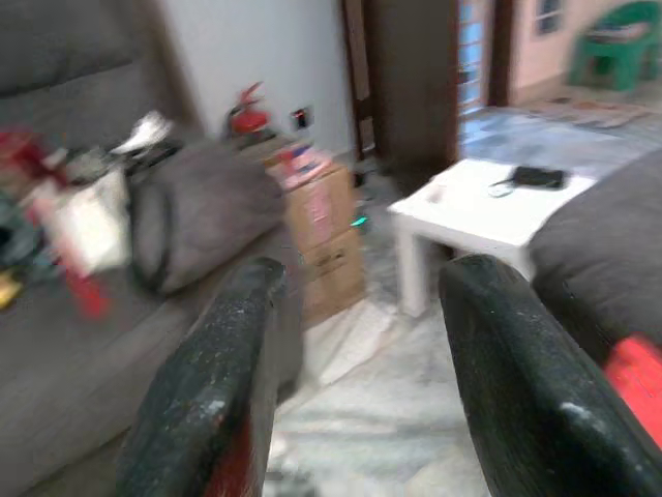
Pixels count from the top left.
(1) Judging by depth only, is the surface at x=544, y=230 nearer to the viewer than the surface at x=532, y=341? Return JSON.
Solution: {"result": false}
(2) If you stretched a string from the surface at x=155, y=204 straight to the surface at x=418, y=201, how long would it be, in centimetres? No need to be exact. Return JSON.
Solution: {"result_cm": 56}
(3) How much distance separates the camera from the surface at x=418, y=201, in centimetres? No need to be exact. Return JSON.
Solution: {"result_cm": 97}
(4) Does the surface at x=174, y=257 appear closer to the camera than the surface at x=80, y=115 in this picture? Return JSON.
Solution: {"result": true}
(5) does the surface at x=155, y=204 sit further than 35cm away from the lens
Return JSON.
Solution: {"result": true}
